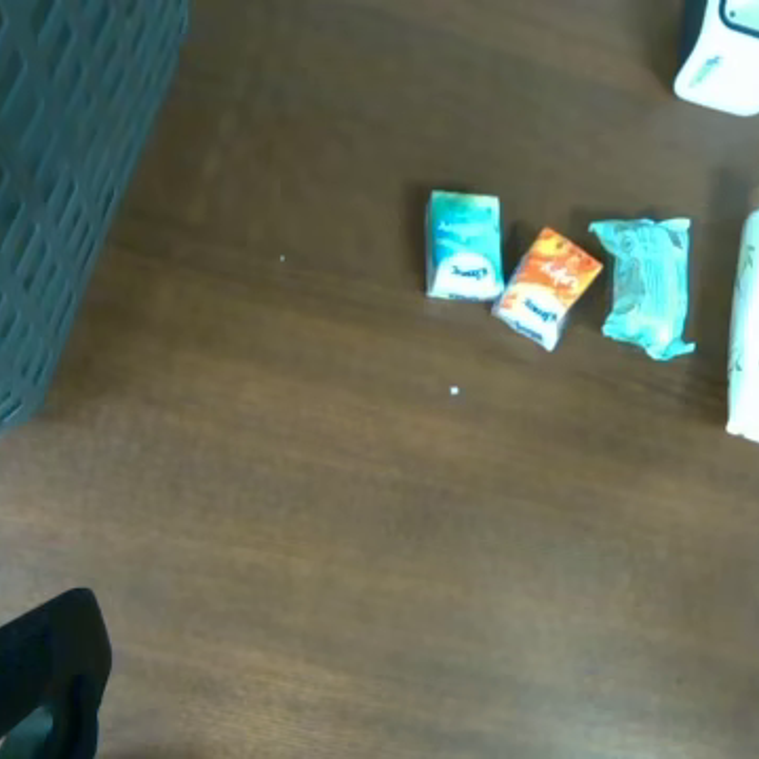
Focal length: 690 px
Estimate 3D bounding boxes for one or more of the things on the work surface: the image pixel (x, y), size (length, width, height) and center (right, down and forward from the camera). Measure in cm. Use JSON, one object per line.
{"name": "teal wrapped packet", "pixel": [464, 230], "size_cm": [7.5, 5.0, 3.2], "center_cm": [5.9, -9.2, 49.0]}
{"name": "orange small packet", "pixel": [553, 275], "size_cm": [7.6, 5.1, 3.2], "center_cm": [11.9, -6.4, 48.9]}

